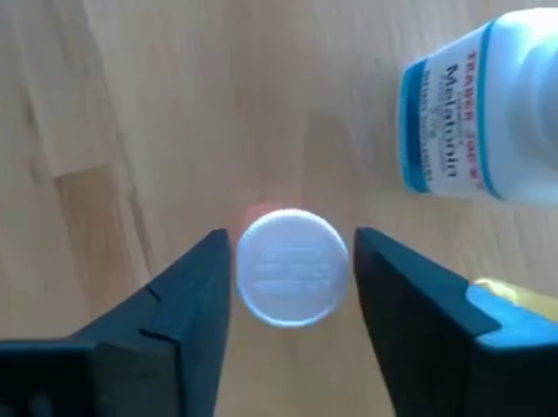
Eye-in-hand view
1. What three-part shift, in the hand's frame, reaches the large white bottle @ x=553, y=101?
Should be 50 millimeters right, 37 millimeters up and 6 millimeters back.
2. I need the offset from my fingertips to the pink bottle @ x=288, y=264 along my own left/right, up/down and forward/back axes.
Roughly 3 millimeters left, 1 millimeter down and 7 millimeters back.
